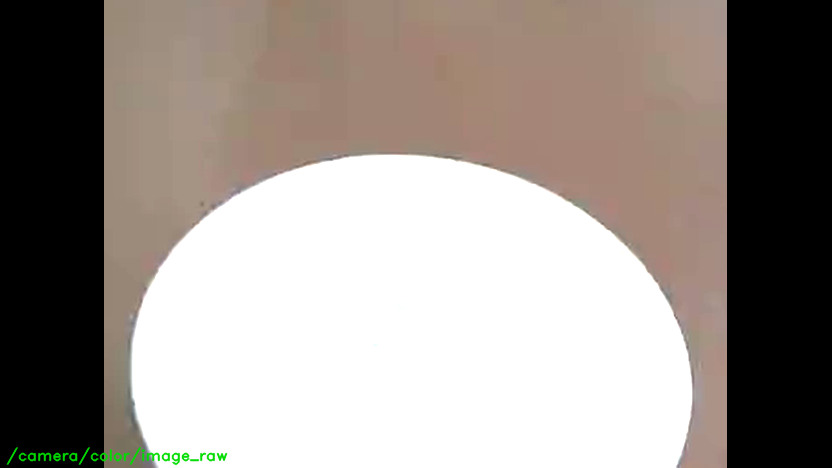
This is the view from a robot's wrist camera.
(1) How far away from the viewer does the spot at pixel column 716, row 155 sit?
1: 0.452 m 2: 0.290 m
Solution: 2
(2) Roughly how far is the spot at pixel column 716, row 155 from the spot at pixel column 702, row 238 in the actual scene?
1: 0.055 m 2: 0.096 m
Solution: 1
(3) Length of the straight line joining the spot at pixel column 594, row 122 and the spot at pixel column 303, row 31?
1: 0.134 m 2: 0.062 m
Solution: 1
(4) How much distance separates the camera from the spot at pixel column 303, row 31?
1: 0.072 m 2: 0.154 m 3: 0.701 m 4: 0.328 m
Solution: 4
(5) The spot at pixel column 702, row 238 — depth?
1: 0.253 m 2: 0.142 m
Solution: 1
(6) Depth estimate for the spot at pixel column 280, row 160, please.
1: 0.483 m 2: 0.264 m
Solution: 2
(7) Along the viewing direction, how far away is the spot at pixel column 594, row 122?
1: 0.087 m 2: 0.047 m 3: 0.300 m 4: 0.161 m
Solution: 3
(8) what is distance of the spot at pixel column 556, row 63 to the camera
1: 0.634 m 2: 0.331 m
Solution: 2
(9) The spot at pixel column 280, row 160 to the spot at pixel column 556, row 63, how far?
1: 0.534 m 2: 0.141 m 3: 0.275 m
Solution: 2
